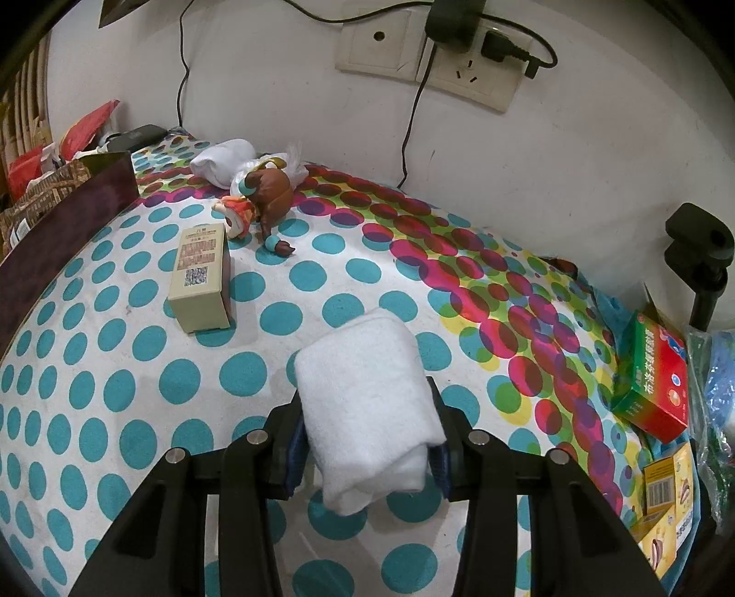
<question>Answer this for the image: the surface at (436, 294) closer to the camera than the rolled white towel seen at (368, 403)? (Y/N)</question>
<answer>N</answer>
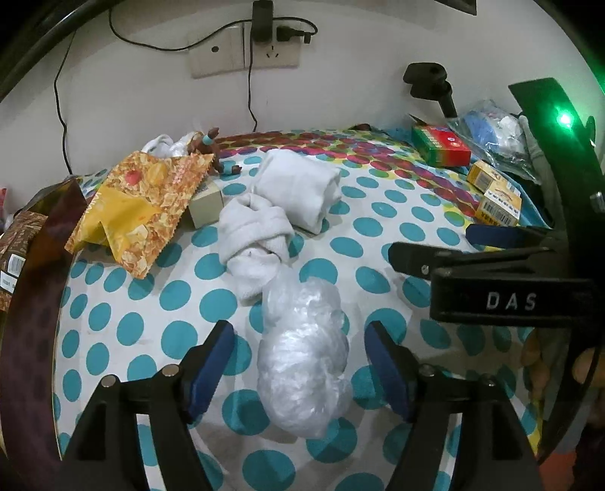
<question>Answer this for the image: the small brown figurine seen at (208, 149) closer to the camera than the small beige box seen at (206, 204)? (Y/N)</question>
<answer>N</answer>
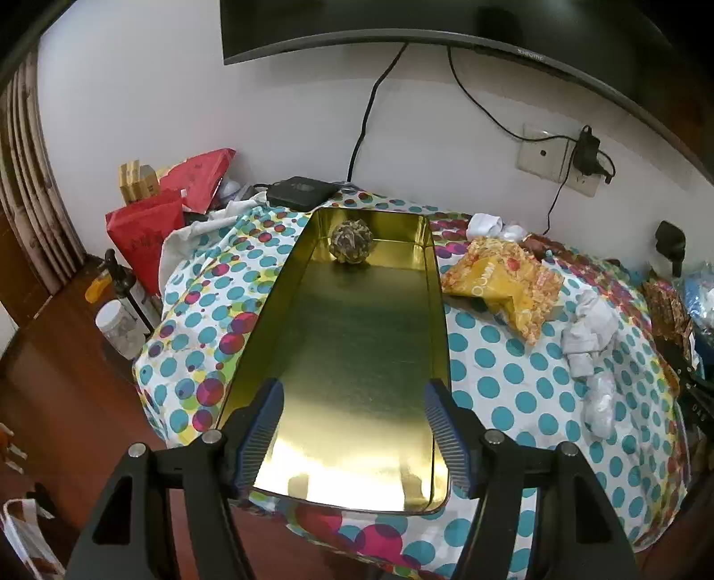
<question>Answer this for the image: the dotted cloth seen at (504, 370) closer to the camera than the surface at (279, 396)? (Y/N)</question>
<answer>N</answer>
